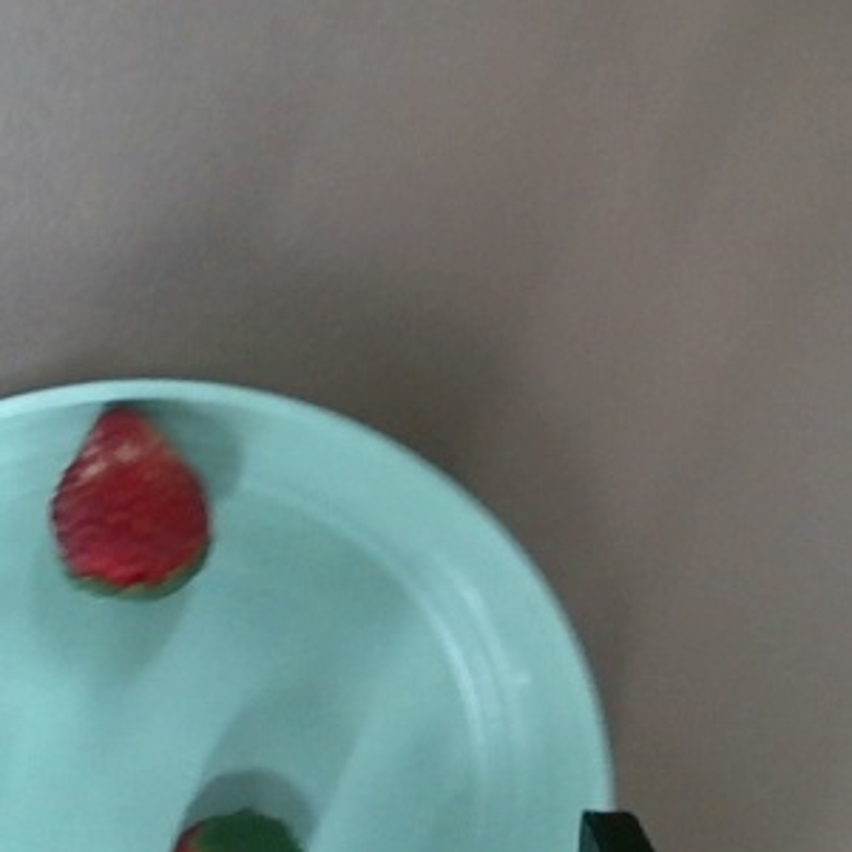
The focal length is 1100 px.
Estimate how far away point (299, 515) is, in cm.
23.2
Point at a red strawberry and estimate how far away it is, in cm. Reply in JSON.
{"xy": [132, 518], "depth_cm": 20.3}
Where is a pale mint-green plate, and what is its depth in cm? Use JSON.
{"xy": [364, 668], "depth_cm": 24.1}
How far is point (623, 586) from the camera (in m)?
0.260
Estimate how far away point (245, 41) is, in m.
0.227
